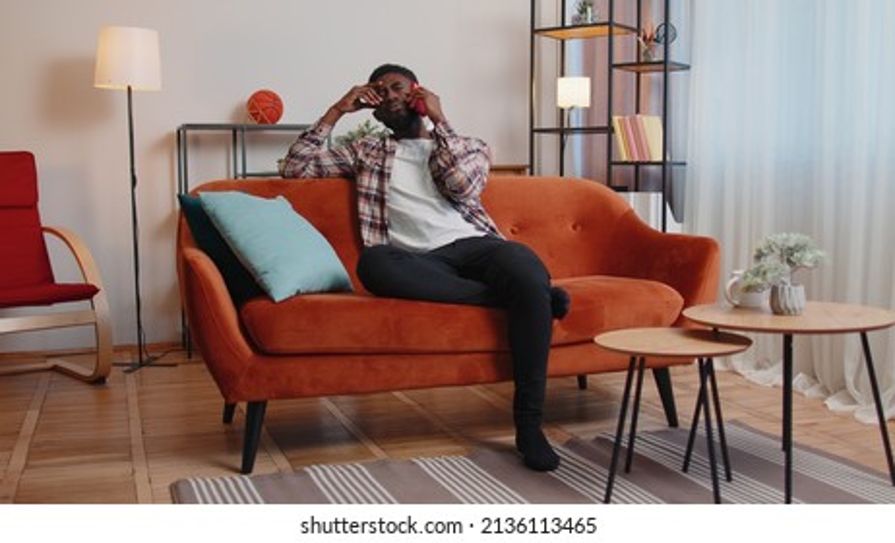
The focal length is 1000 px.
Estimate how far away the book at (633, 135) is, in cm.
433.6
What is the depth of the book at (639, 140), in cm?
432.0
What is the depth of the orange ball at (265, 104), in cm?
441.8
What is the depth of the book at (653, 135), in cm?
432.4
